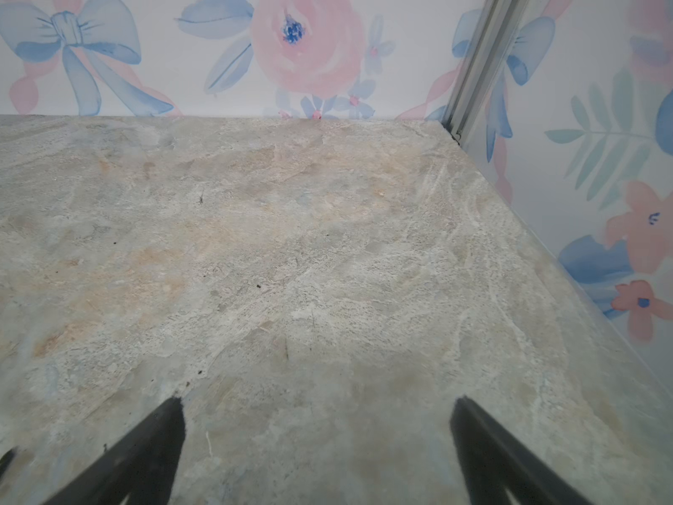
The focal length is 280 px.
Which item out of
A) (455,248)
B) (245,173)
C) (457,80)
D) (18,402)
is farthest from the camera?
(457,80)

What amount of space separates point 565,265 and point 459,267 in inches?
6.47

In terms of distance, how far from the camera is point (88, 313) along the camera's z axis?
18.1 centimetres

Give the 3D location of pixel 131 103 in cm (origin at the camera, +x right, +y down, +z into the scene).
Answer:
(-27.2, -18.4, 35.8)

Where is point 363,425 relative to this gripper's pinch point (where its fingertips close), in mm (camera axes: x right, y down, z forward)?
(21, 40, 66)

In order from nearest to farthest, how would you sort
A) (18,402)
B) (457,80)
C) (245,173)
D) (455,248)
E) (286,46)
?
(18,402) < (455,248) < (245,173) < (286,46) < (457,80)

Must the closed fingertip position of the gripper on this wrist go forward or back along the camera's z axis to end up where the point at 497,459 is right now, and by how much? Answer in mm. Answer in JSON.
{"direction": "back", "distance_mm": 20}

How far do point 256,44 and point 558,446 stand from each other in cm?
44.4

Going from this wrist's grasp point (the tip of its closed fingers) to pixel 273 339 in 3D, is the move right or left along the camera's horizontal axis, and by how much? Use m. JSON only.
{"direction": "left", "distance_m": 0.035}

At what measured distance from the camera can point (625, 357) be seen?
0.208 meters

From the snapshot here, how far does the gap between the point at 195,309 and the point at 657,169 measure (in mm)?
374

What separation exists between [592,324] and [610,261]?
9.7 centimetres

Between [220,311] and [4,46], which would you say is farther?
[4,46]

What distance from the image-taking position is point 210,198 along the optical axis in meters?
0.265

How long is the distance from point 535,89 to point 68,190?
502 mm

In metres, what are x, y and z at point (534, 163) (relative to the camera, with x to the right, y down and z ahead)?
(0.233, -0.098, 0.350)

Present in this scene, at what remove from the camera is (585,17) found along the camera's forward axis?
0.930 ft

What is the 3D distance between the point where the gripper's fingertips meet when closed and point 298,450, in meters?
0.073

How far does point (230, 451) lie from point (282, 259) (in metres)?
0.124

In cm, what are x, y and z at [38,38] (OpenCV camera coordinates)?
(-33.4, -22.6, 29.8)

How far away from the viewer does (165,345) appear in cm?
17.4

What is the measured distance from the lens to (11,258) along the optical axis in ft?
0.655

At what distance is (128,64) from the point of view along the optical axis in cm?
33.0

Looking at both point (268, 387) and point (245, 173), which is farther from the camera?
point (245, 173)

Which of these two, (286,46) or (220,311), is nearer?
(220,311)

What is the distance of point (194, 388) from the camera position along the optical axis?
16.1cm

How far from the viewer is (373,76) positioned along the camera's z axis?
392 mm
